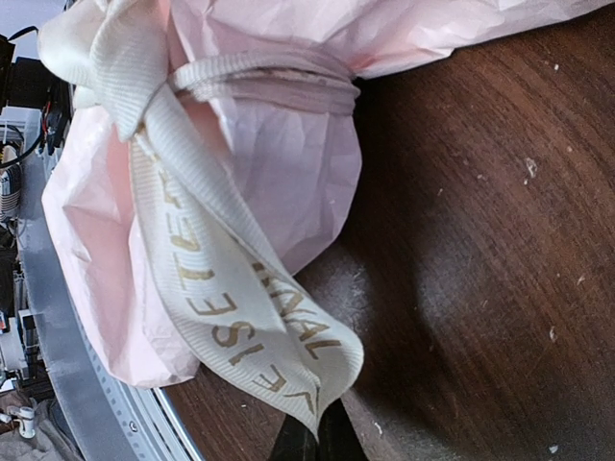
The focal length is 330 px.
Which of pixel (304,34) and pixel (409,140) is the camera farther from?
pixel (409,140)
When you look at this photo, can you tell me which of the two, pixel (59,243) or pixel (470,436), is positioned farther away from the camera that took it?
pixel (59,243)
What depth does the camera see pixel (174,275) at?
6.3 centimeters
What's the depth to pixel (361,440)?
10.2 centimeters
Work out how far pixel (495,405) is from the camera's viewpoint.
7.7 centimeters
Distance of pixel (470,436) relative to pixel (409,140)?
9.5 centimeters
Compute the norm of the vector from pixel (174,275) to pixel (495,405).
9.5 centimeters
